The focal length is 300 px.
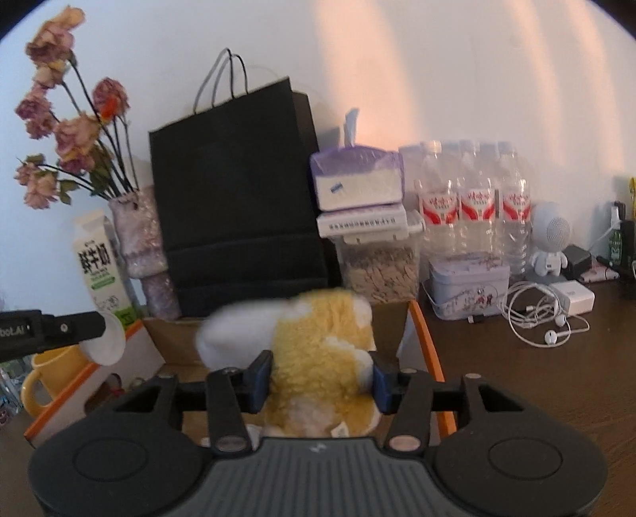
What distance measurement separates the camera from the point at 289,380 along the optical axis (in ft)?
0.362

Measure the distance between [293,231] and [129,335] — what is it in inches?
9.76

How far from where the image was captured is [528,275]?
0.400 m

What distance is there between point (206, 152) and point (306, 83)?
198 millimetres

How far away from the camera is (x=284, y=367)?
0.378 feet

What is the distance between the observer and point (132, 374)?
29.6 centimetres

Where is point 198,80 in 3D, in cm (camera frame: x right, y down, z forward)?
(-21.9, -37.6, 40.9)

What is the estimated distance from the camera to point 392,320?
284mm

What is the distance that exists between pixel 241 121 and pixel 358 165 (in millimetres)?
166

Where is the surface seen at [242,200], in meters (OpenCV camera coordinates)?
(-0.102, -0.115, 0.373)

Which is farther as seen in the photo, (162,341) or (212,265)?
(212,265)

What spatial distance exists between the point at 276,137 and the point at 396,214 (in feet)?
0.569

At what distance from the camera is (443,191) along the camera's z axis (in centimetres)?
39.2

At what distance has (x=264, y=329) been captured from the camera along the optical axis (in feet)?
0.505

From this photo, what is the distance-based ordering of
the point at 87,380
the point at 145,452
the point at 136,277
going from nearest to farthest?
the point at 145,452, the point at 87,380, the point at 136,277

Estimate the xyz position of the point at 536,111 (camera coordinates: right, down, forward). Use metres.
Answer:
(0.367, -0.295, 0.329)

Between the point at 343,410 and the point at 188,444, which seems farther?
the point at 343,410

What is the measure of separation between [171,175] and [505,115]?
535 millimetres

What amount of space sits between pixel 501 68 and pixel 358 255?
1.343 feet

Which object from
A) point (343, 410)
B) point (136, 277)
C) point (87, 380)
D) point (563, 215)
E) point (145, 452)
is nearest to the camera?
point (145, 452)

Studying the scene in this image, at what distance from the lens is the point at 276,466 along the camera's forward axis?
49 millimetres

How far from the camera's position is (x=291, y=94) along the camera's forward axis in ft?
0.976

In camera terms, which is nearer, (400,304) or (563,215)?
(400,304)
